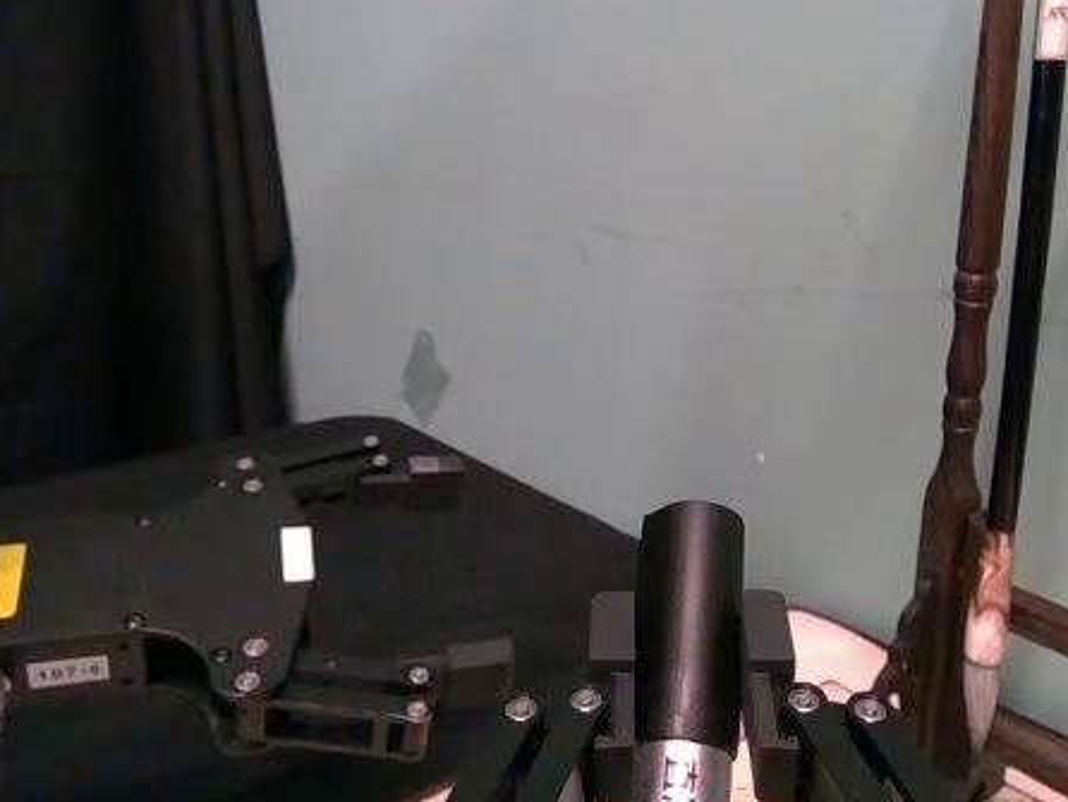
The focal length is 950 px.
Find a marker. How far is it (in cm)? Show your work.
Location: (690, 654)
Edge pixels: (636, 663), (744, 666)
Size in the image = sqrt((744 - 636)^2 + (666 - 663)^2) = 108 px
Real size ≈ 1.8 cm
Depth = focal length * real size / size in the image = 950 * 1.8 / 108 = 15.8 cm
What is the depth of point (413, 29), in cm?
65.1
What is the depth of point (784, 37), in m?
0.444
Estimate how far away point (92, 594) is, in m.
0.236
